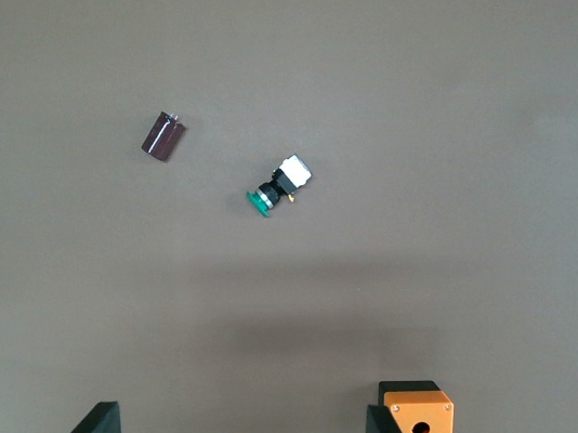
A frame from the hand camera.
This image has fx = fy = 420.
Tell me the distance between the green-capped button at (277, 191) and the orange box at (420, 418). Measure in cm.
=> Around 32.6 cm
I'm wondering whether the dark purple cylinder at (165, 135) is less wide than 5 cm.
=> Yes
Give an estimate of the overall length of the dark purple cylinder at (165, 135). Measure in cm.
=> Around 5.4 cm
